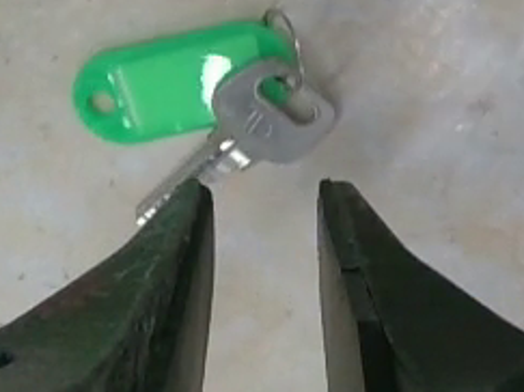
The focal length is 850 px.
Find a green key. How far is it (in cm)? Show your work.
Position in the image: (141, 93)
Edges: (175, 36), (196, 131)
Size in pixels = √((196 - 175)² + (131 - 36)²) = 97 px
Real size ≈ 2.2 cm
Distance from the camera = focal length × real size / size in pixels = 850 × 2.2 / 97 = 19.3 cm
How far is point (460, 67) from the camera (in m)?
0.181
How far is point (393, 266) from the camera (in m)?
0.101
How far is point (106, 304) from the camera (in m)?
0.089
